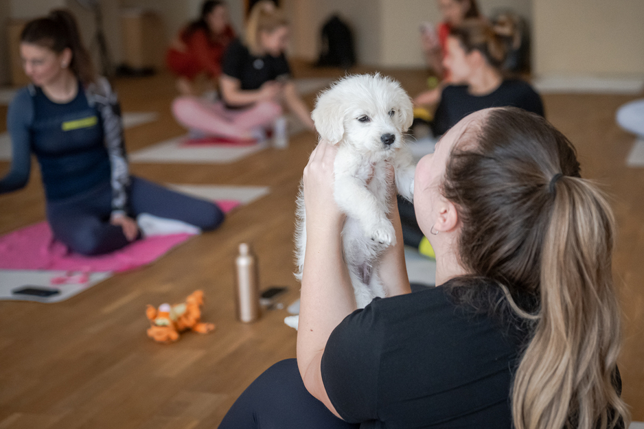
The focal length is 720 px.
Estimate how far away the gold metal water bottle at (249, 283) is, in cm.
245.9
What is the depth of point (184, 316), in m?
2.388
